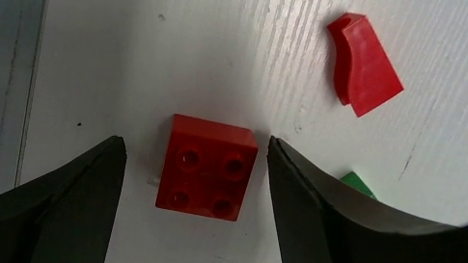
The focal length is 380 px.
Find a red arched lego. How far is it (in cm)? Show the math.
Pixel: (367, 81)
Opposite edges: (335, 21), (378, 106)
Span in the image = √((378 − 335)² + (106 − 21)²) = 95 px
True span ≈ 3.4 cm
Depth = focal length × true span ÷ span in the image = 380 × 3.4 ÷ 95 = 13.6 cm
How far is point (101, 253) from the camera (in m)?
0.119
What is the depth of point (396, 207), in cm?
16.5
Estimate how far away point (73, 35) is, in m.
0.137
